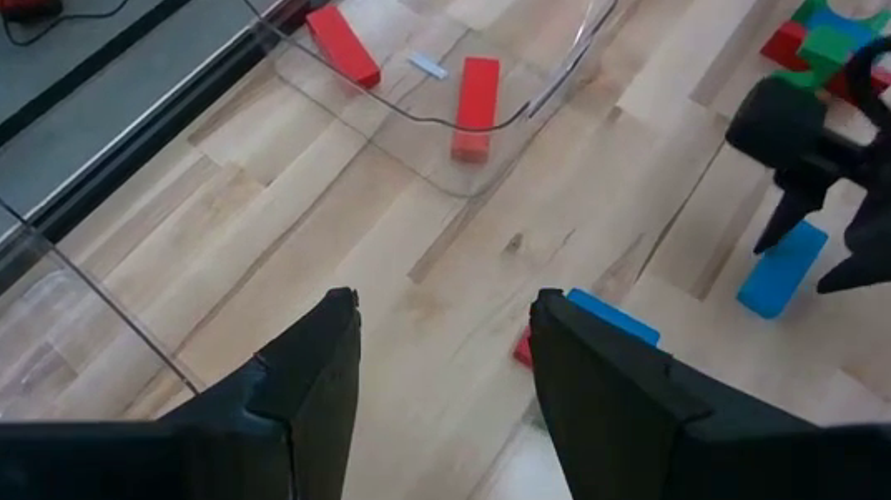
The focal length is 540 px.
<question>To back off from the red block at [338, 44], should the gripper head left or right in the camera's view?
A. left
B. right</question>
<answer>B. right</answer>
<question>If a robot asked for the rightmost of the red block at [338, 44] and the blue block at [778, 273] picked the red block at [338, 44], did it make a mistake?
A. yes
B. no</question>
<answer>A. yes</answer>
